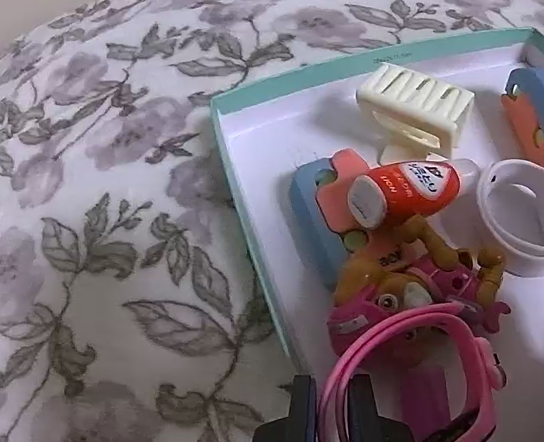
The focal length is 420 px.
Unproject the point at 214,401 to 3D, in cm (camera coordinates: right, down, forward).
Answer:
(-2.7, 7.7, 16.8)

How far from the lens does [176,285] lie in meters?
0.20

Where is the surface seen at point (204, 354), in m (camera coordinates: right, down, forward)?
(-0.032, 0.059, 0.181)

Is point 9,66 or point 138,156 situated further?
point 9,66

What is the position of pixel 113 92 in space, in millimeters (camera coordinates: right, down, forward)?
(-127, -104, 305)

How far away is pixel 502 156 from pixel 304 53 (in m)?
0.15

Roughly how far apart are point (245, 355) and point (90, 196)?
147mm

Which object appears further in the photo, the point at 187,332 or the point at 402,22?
the point at 402,22

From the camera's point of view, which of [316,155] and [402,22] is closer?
[316,155]

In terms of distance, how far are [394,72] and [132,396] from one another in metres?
0.20

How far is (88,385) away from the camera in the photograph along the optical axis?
7.18 inches

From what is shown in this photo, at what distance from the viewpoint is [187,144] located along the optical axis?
10.03 inches

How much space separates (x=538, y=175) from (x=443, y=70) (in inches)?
4.36

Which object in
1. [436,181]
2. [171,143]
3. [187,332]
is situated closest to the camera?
[436,181]

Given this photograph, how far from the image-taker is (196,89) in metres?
0.28

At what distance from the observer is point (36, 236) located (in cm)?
24.2

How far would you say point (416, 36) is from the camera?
0.928 ft

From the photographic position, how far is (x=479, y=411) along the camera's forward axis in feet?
0.32

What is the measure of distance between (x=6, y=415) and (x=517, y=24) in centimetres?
45.9

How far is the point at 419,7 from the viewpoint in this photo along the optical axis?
30.6cm

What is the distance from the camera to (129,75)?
31.4cm

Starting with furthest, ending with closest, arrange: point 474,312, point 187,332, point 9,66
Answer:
point 9,66 → point 187,332 → point 474,312

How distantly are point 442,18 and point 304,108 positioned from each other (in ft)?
0.52
